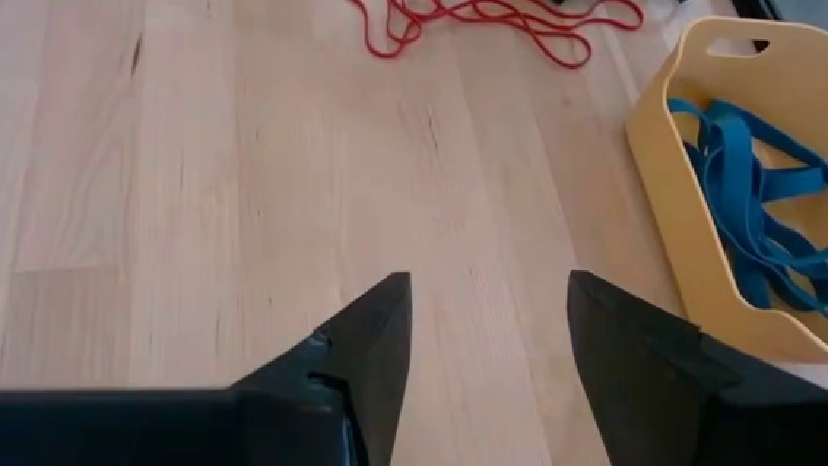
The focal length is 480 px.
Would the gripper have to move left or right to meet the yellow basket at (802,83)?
right
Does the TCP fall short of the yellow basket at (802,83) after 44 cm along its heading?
no
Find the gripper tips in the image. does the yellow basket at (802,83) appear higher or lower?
higher
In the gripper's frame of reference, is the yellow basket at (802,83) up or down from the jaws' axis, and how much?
3.0 cm up
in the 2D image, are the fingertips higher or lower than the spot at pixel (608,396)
higher
